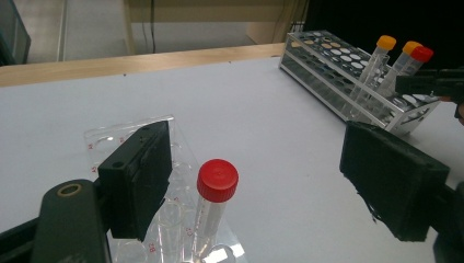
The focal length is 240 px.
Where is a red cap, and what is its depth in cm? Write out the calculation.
Pixel: (218, 173)
Endpoints: (212, 200), (222, 160)
Size in the image = sqrt((222 - 212)**2 + (200 - 160)**2) = 41 px
Actual size ~ 2.2 cm
Distance = focal length * actual size / size in the image = 240 * 2.2 / 41 = 12.9 cm
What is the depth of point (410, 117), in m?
0.33
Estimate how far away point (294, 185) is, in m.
0.28
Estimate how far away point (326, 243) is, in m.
0.23
